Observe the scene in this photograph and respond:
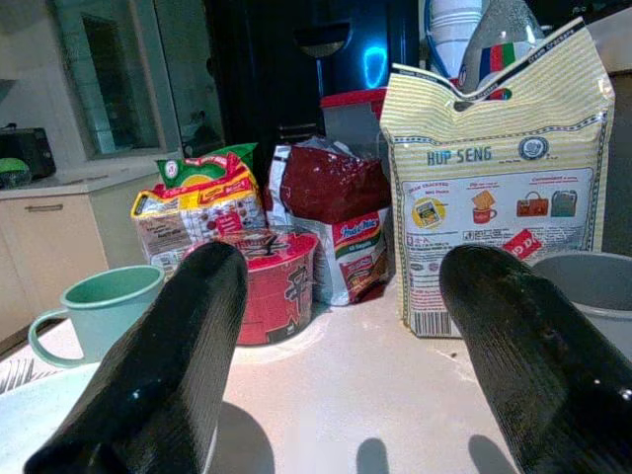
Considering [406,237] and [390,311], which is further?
[390,311]

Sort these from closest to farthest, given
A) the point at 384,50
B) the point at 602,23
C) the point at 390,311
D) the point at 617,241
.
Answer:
the point at 602,23 → the point at 617,241 → the point at 390,311 → the point at 384,50

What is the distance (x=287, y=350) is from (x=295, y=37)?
1.287 ft

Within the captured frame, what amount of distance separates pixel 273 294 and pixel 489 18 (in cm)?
31.0

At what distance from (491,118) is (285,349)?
0.259 m

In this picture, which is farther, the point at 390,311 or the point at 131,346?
the point at 390,311

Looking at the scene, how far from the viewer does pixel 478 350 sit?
0.284 feet

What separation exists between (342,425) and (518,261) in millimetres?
221

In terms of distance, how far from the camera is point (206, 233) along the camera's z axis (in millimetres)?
447

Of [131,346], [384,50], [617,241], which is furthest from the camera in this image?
[384,50]

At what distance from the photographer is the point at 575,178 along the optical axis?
10.48 inches

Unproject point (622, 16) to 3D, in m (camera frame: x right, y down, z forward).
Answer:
(0.198, -0.137, 0.251)

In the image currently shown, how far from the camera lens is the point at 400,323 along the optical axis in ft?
1.236

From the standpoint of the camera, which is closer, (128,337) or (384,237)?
(128,337)

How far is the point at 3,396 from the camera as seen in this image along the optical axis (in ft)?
0.748

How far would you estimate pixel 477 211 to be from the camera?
11.52 inches

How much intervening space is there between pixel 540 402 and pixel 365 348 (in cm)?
29.4

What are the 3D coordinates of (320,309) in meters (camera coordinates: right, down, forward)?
(0.007, 0.084, 0.422)

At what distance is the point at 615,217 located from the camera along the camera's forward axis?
0.975 ft

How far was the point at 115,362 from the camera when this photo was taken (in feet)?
0.192

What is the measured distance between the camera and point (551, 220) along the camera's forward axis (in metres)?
0.281

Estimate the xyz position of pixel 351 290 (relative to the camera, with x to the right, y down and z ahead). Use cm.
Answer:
(4.0, 6.4, 42.1)

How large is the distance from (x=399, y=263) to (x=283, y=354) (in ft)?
0.431
